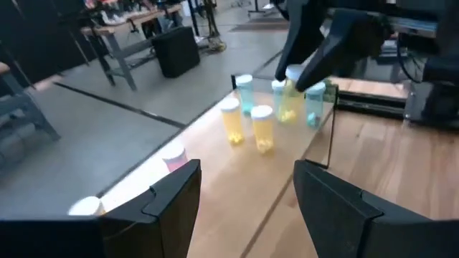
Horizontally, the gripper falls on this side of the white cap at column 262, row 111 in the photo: left
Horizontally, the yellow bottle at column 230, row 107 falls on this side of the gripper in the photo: left
